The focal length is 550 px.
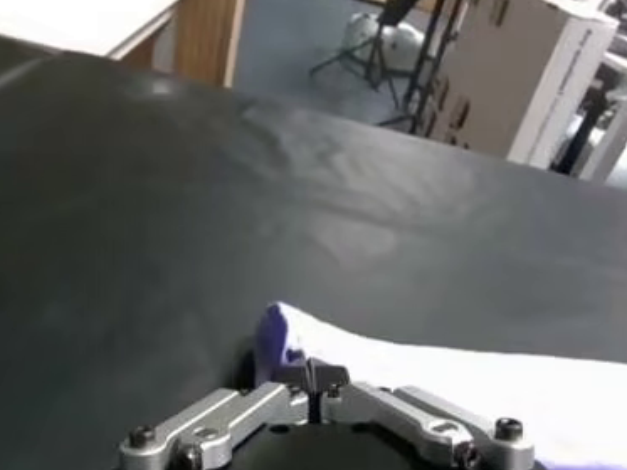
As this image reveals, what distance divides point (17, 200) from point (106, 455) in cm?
20.2

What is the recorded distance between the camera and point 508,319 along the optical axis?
0.381 meters

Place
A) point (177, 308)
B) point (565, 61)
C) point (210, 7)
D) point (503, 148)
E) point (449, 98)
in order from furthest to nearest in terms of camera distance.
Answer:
point (449, 98) > point (503, 148) > point (565, 61) > point (210, 7) > point (177, 308)

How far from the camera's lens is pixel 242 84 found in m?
2.969

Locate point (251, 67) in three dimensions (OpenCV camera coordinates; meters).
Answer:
(-0.368, -0.977, 3.230)

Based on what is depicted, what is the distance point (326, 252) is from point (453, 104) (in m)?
1.545

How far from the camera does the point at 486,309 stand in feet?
1.265

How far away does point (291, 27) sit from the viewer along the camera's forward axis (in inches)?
165.58

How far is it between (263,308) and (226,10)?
85.1cm

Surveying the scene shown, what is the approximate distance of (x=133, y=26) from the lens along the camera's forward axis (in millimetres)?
774

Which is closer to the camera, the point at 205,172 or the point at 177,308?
the point at 177,308

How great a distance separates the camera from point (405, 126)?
9.602ft

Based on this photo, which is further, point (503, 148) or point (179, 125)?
point (503, 148)

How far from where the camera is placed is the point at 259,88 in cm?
300.6

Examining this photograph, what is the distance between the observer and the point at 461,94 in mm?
1738

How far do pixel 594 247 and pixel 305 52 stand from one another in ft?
11.450

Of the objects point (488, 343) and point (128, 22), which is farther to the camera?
point (128, 22)

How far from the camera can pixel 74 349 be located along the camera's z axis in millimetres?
267

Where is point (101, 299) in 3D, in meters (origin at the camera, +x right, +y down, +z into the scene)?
(-0.118, 0.036, 0.300)

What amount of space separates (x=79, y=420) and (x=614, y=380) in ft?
0.971

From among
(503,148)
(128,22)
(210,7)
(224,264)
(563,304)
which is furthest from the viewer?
(503,148)

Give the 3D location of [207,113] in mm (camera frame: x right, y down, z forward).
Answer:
(-104, -119, 537)

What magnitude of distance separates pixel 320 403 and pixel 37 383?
0.133 m
